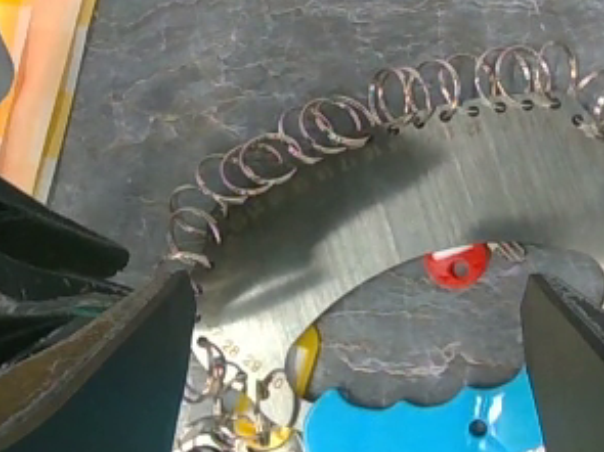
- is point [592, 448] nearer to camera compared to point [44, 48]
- Yes.
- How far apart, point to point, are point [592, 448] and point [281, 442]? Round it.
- I get 19 centimeters.
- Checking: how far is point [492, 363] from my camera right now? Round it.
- Close to 28 centimeters.
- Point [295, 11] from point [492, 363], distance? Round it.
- Close to 15 centimeters.
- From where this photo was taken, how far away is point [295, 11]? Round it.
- It's 30 centimeters away.
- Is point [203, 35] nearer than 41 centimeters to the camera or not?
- Yes.
